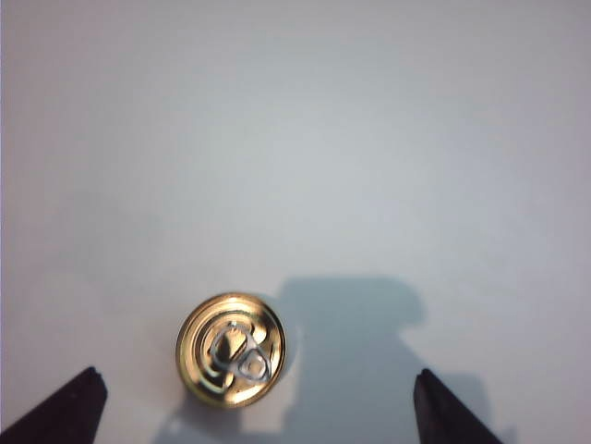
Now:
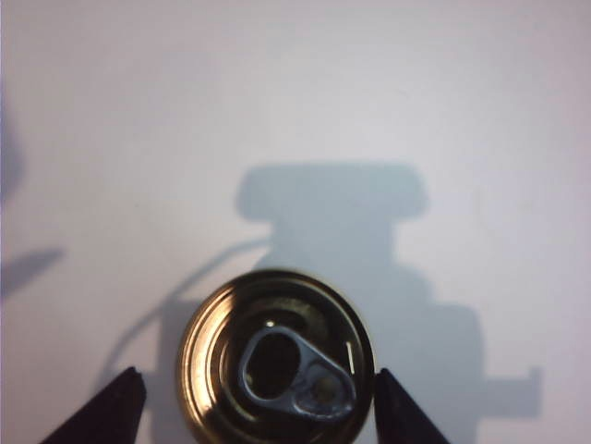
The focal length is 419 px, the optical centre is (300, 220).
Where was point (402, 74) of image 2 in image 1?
out of view
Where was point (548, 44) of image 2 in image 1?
out of view
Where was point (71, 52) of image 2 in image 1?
out of view
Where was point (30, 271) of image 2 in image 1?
out of view
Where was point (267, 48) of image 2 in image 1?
out of view
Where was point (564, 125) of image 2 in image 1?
[89, 0]
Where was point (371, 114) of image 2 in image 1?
out of view
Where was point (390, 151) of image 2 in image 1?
out of view
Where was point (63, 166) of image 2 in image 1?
out of view
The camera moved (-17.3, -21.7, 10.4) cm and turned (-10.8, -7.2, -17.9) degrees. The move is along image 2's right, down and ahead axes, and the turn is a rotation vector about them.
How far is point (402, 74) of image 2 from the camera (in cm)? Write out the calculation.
In image 1: out of view, so can't triangulate
Depth by eye ≈ 19.6 cm
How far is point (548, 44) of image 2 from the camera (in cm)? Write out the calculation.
In image 1: out of view, so can't triangulate
Depth by eye ≈ 19.5 cm
